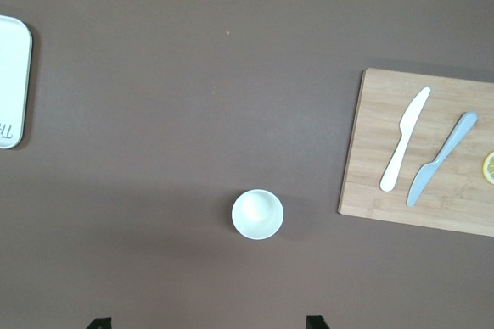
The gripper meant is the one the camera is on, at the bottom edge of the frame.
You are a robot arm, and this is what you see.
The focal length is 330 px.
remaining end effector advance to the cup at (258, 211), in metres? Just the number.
0.382
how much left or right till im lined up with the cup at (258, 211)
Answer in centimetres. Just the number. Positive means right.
5.9
